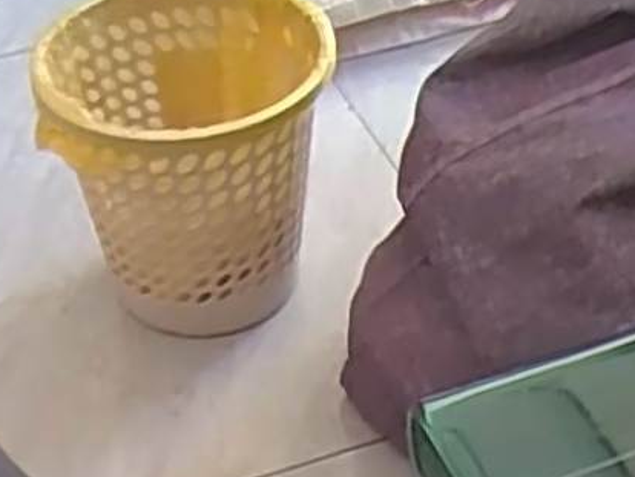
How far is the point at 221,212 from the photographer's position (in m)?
0.95

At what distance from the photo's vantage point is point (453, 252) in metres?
0.83

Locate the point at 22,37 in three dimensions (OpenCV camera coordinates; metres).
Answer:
(-0.406, -0.277, 1.493)

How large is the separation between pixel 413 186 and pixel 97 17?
34.8 centimetres

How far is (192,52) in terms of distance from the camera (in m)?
1.07

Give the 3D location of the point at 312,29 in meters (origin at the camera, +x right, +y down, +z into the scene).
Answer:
(-0.005, -0.184, 0.978)

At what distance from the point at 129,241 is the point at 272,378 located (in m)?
0.18

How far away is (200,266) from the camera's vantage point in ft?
3.26

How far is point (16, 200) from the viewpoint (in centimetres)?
125.9

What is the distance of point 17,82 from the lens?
4.218ft

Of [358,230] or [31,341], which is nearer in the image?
[31,341]

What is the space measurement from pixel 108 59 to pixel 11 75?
308 mm

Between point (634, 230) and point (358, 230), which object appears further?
point (358, 230)

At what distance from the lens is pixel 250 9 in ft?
3.32

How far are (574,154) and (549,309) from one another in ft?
0.36

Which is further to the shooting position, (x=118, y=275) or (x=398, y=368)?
(x=118, y=275)

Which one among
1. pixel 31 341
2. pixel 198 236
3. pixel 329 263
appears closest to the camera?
pixel 198 236

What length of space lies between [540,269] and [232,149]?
0.885ft

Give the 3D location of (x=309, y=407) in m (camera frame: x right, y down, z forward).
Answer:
(-0.008, 0.154, 0.995)

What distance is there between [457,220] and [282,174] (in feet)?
0.62

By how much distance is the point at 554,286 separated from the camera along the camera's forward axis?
751 mm

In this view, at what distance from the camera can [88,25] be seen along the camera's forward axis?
999 mm

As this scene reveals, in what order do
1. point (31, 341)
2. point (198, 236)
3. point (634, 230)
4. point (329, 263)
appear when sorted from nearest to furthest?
point (634, 230)
point (198, 236)
point (31, 341)
point (329, 263)
